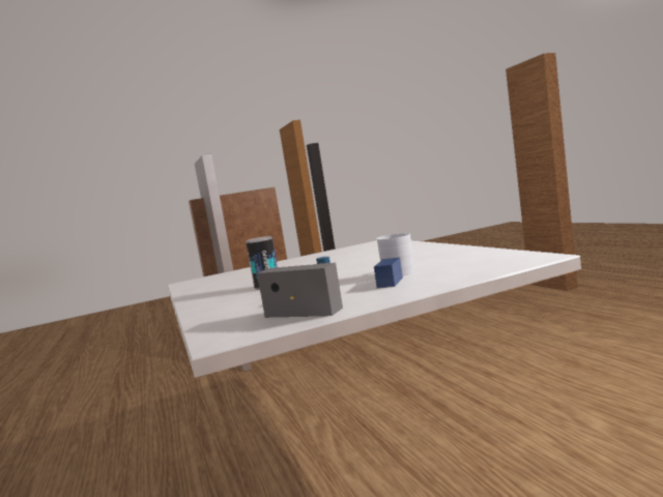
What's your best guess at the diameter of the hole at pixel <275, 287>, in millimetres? 18
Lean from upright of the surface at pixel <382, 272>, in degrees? 0
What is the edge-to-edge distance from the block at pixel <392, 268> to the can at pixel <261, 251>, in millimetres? 275
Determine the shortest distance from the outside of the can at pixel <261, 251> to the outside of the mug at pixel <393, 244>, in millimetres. 256
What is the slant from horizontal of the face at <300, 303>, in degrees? 90
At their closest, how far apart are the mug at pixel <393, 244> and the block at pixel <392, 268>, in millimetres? 10
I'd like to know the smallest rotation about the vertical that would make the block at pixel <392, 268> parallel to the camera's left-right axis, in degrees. 70
